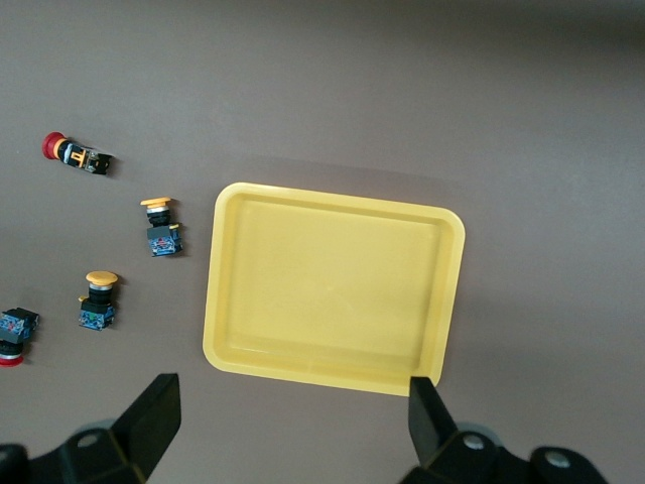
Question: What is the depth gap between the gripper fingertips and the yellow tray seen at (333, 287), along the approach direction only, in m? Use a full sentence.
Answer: The gripper's remaining advance to be level with the yellow tray is 0.39 m.

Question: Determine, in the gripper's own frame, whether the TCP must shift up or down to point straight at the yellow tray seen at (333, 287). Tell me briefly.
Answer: It's down in the gripper's frame.

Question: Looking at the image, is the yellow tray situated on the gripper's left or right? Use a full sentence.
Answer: Aligning the TCP with the yellow tray requires a shift to the right.

